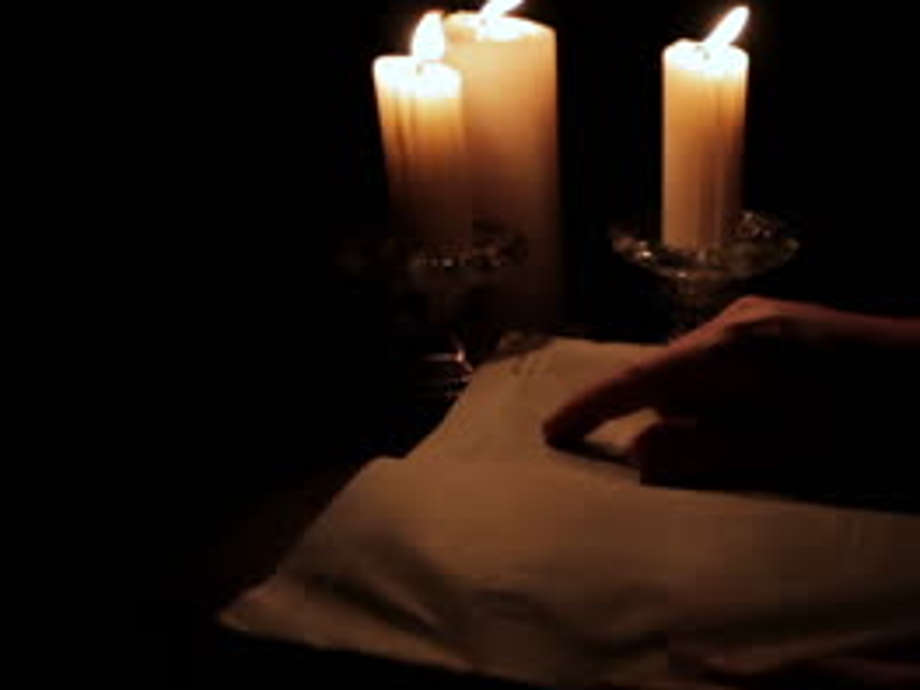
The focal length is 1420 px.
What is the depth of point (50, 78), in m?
0.720
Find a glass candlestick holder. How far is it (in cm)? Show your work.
Position in the image: (708, 264)
Endpoints: (624, 257), (799, 246)
Apparent size = √((799 - 624)² + (257 - 246)²) = 175 px
Actual size ≈ 8.4 cm
Distance = focal length × actual size / apparent size = 1420 × 8.4 / 175 = 68.2 cm
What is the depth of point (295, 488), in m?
0.613
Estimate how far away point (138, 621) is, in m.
0.555
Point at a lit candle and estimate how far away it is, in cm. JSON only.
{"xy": [512, 145], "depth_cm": 69.5}
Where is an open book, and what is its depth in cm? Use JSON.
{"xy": [617, 558], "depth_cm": 49.8}
